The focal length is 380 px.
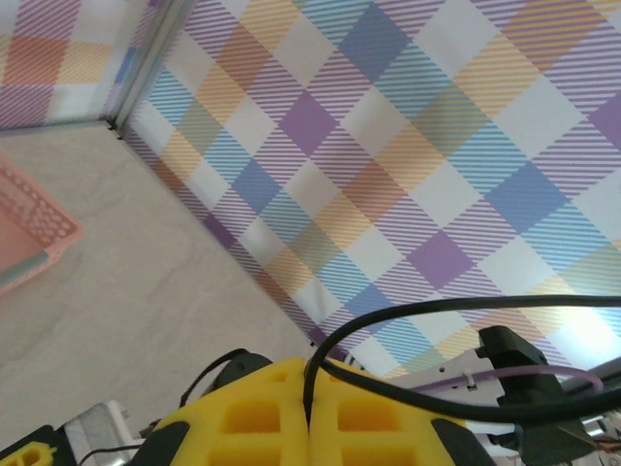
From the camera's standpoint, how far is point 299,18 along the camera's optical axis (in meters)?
0.648

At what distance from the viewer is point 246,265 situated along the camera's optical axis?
0.874 m

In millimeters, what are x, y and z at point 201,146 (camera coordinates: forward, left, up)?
(816, 222, 189)

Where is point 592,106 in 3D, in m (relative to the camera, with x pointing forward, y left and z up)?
(0.533, -0.406, 0.181)

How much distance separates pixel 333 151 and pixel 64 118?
1.750 ft

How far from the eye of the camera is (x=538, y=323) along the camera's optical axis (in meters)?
0.671

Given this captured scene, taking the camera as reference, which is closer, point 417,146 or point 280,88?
point 417,146

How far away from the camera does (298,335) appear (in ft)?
2.550

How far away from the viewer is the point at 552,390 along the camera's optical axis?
0.339m

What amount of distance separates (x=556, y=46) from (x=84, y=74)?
30.66 inches

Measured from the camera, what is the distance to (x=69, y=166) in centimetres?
67.3

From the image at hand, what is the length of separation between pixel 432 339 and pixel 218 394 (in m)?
0.756

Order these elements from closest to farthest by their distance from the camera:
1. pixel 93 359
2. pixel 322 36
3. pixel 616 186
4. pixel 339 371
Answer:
pixel 339 371 → pixel 93 359 → pixel 616 186 → pixel 322 36

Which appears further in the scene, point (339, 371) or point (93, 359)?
point (93, 359)

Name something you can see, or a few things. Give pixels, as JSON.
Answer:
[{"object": "black cable", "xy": [427, 307]}]

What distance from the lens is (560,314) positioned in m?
0.650

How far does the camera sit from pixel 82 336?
512 mm

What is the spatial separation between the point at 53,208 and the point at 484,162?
0.645m
